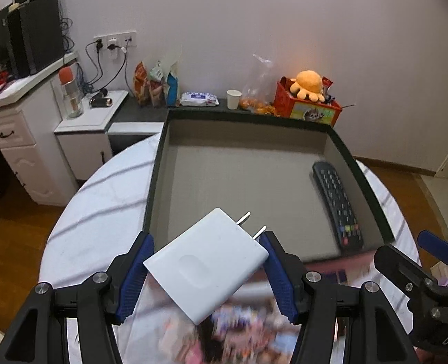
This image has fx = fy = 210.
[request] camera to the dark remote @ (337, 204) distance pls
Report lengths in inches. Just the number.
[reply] 10.6
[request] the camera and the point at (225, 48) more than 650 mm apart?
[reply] yep
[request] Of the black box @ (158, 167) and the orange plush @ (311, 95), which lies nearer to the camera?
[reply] black box
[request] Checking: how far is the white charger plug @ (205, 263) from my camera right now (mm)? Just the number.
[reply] 92
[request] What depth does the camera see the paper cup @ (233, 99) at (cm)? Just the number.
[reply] 103.3
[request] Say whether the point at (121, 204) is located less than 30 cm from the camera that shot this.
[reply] yep
